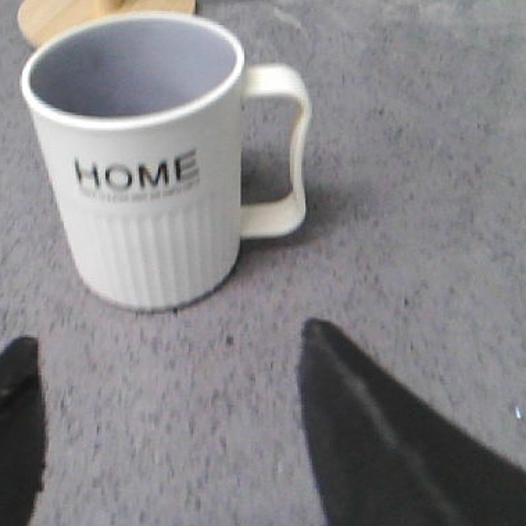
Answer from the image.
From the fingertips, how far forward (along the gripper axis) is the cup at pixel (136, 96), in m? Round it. ~0.19 m
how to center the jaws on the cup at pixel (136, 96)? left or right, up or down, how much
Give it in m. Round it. 0.01 m left, then 0.01 m up
